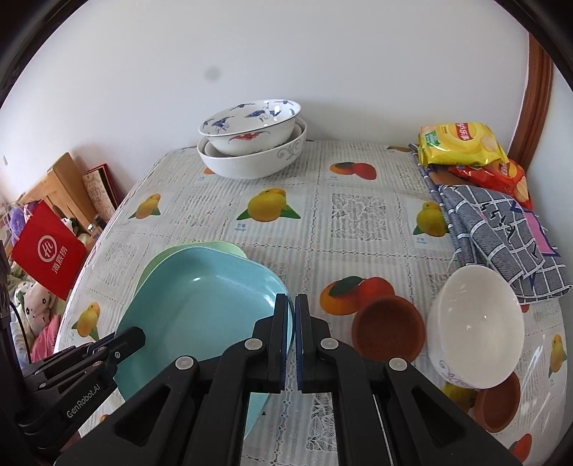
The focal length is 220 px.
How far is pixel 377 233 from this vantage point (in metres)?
0.271

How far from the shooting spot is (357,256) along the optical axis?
9.96 inches

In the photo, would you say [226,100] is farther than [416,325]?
Yes

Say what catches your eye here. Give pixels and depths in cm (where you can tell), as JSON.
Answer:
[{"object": "brown bowl", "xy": [388, 329], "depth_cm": 18.2}, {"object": "green plate", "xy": [218, 247]}, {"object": "checked cloth", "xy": [501, 233]}, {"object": "white bowl", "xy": [476, 326]}, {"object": "red bag", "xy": [49, 247]}]

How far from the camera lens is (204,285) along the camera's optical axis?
7.10 inches

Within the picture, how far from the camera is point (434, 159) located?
312mm

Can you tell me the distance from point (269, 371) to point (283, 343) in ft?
0.055

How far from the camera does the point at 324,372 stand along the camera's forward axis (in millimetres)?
67

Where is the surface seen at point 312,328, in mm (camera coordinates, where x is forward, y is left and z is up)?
(89, -9, -35)

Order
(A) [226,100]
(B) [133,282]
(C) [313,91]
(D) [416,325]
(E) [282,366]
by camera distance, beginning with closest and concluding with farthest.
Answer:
(E) [282,366]
(D) [416,325]
(B) [133,282]
(C) [313,91]
(A) [226,100]

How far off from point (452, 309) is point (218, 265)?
0.251 m

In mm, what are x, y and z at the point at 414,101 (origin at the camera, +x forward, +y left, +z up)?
(339, -262, 303)

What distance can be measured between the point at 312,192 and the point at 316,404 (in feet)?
0.899

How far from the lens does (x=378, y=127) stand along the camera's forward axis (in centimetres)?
40.4

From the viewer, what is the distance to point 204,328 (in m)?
0.161

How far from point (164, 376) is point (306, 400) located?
155 millimetres

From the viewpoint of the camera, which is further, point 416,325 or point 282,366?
point 416,325

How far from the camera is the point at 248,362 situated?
0.069m
